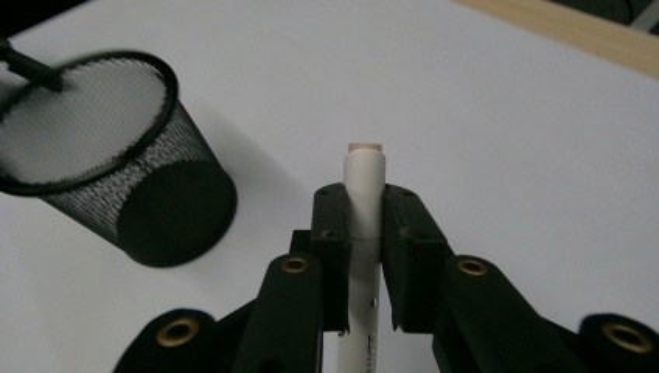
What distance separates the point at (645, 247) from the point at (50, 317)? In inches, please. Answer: Best guess: 14in.
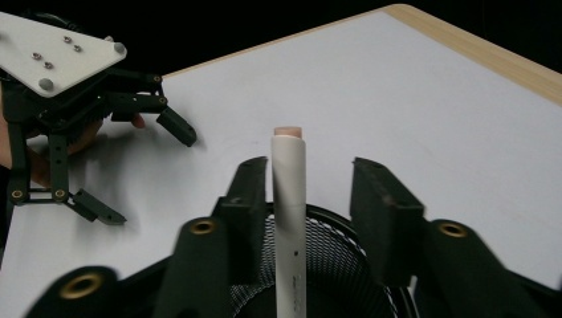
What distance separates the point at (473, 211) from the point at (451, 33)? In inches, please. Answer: Best guess: 11in.
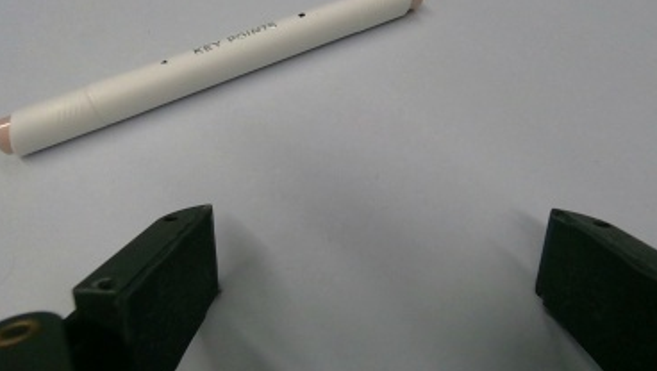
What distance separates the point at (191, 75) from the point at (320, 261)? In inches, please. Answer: Best guess: 3in.
